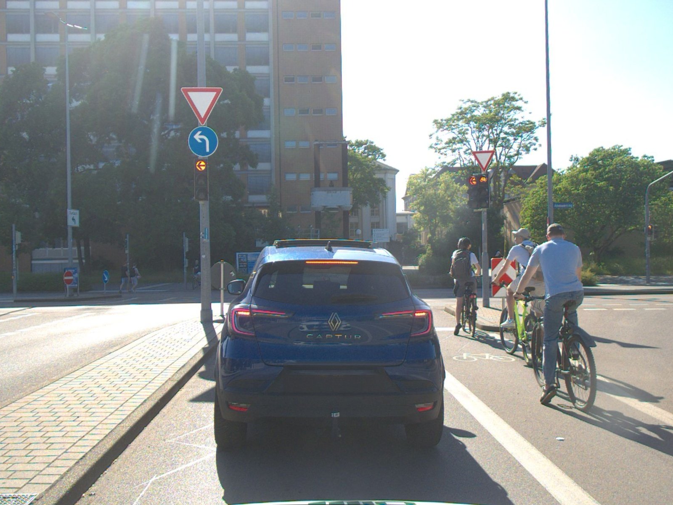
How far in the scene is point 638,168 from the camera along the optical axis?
42.0 m

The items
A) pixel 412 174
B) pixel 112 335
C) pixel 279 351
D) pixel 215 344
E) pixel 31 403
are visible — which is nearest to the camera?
pixel 279 351

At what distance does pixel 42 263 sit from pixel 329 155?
33400mm

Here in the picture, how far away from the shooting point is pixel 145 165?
49.7m

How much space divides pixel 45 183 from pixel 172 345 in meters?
43.6

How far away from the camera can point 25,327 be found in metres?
15.2

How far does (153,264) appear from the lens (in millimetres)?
62684

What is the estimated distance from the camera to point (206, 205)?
2054 inches

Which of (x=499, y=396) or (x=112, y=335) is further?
(x=112, y=335)

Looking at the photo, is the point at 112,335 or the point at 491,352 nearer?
the point at 491,352

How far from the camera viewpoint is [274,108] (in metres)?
79.3

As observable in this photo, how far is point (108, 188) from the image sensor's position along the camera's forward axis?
159 ft

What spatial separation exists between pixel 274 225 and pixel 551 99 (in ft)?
64.7

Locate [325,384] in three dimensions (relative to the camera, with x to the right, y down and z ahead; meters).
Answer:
(-0.08, 0.91, 4.96)

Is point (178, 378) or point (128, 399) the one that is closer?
point (128, 399)

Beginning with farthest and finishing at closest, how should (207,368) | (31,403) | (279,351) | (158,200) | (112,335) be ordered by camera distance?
1. (158,200)
2. (112,335)
3. (207,368)
4. (31,403)
5. (279,351)

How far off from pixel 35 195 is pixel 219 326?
44.2m

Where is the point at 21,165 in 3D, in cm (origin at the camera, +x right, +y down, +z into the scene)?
(-2300, -603, 4918)

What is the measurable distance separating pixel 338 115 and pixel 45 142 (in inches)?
1489

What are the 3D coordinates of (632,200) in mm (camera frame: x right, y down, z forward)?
(18091, -3020, 41728)

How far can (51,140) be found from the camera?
48771 millimetres

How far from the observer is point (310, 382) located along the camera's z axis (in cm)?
484

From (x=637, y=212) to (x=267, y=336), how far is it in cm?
4137
